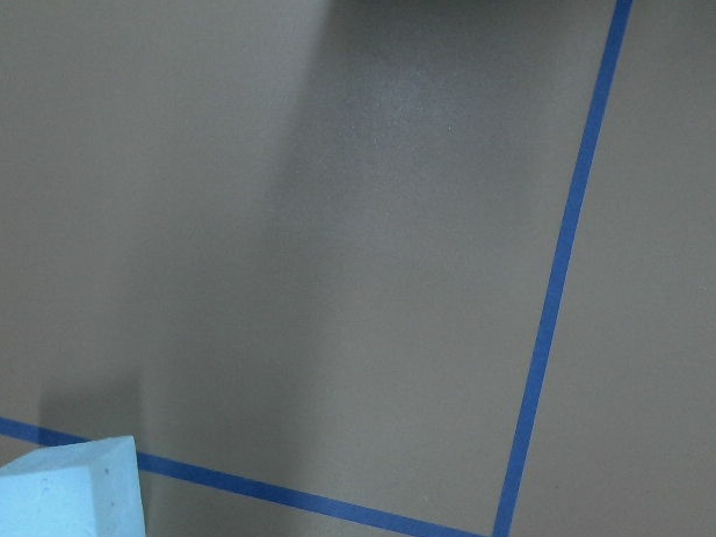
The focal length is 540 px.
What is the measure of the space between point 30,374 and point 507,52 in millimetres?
359

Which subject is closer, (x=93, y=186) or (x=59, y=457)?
(x=59, y=457)

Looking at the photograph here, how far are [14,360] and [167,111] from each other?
178mm

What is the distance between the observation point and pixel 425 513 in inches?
12.82

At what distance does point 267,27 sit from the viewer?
0.34 meters

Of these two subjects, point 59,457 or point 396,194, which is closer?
point 59,457

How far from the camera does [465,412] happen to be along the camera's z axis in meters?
0.33

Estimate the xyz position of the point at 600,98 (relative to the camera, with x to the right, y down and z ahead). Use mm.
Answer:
(157, -110, 346)

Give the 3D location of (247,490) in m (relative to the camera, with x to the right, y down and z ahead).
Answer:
(-0.066, 0.133, 0.323)

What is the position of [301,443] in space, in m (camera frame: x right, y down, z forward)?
(-0.034, 0.106, 0.325)

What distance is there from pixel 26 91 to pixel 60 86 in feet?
0.07

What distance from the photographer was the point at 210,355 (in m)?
0.33

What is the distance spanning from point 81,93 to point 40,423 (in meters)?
0.20

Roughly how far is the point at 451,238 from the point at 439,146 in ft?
0.19

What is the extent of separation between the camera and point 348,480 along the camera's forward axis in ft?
1.07

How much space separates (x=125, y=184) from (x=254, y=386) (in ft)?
0.49

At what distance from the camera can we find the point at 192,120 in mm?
336

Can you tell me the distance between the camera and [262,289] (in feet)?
1.08

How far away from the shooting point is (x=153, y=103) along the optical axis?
33.6 centimetres

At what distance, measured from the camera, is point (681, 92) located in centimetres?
34.8
